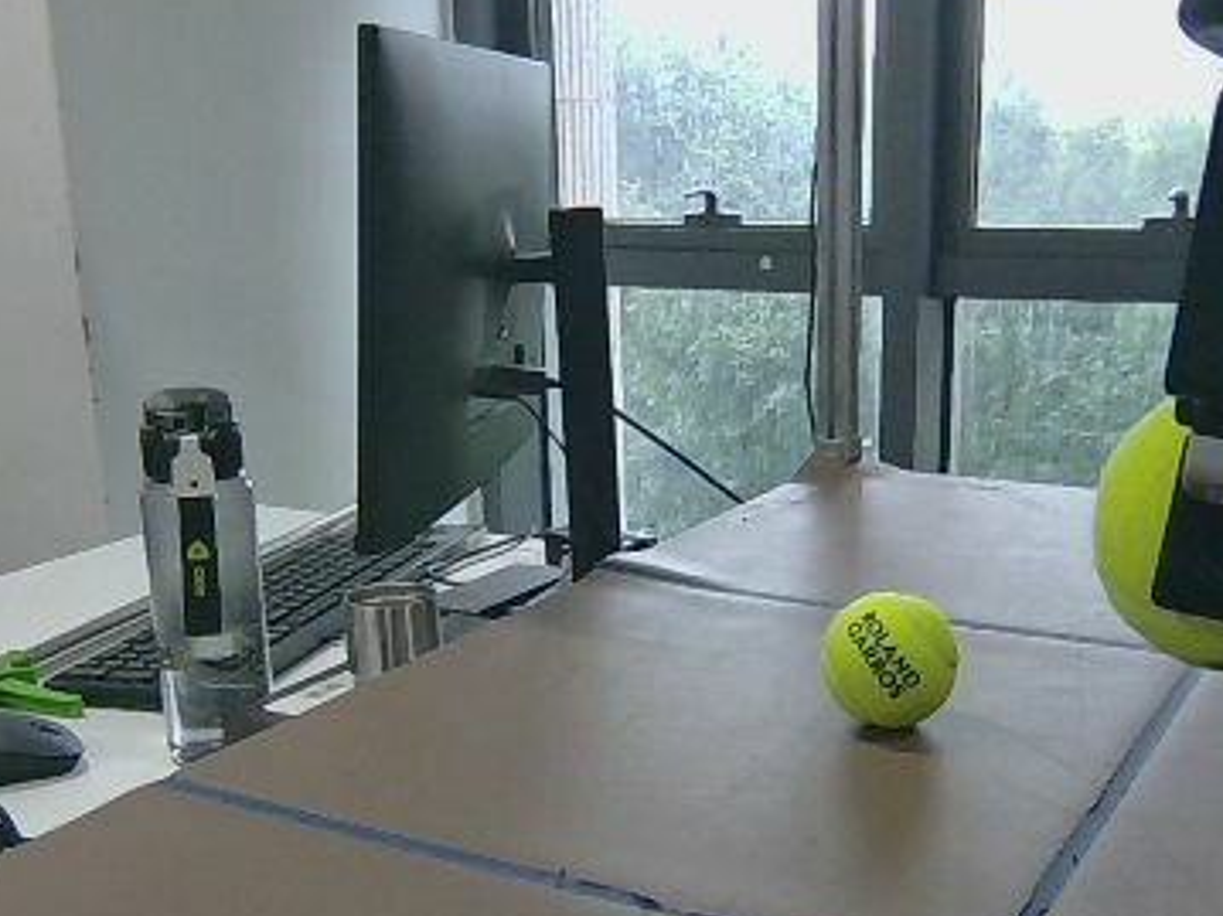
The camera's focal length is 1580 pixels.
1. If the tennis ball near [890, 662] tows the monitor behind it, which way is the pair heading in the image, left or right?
right
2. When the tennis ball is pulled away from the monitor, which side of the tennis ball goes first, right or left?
right
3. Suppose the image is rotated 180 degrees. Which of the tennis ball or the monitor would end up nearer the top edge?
the tennis ball
